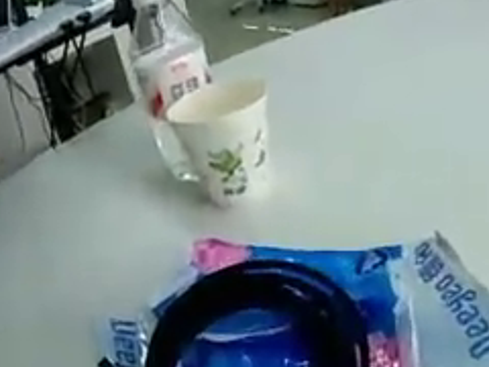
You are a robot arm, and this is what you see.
Query: What displacement of the paper cup at (x=221, y=121), in camera-frame left/right, up/down and forward/back, would make it coincide with the bottle at (x=170, y=62)? Roughly is fine.
Result: 0.04 metres left, 0.05 metres up, 0.02 metres forward.
Query: Would a finger opening of 0.03 metres be too small for the paper cup?
Result: Yes.
